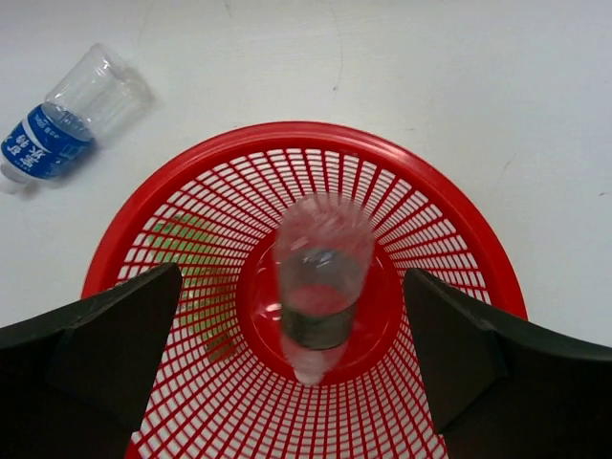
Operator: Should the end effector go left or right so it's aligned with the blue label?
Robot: left
